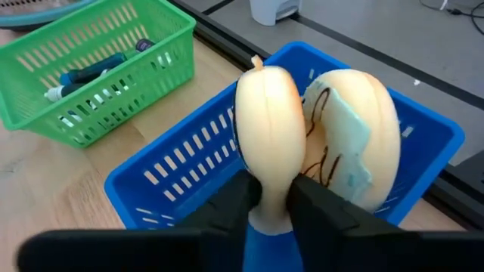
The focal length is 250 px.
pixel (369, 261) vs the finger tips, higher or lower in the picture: lower
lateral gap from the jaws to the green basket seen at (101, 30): left: 15.4 cm
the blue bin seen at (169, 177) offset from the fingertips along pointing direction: 4.3 cm
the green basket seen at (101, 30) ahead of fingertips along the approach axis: 17.1 cm
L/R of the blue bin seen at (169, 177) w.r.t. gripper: left
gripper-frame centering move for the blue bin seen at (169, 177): left: 5.9 cm, down: 2.5 cm
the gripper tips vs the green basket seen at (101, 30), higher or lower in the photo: lower
